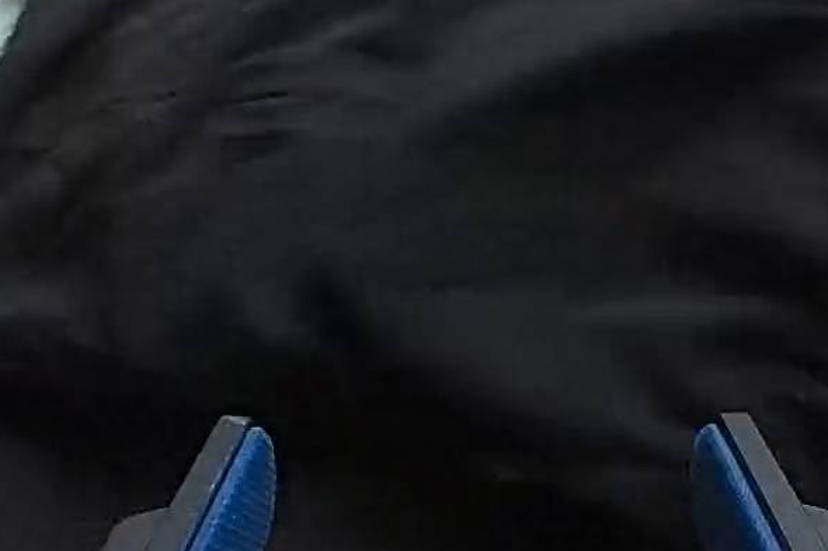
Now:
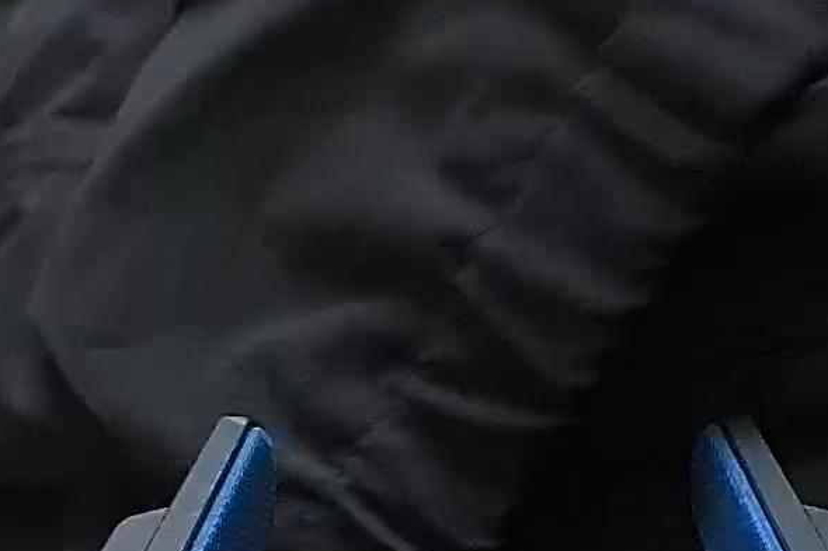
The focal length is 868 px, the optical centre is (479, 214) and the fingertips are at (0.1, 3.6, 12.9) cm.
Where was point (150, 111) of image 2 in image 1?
[485, 73]
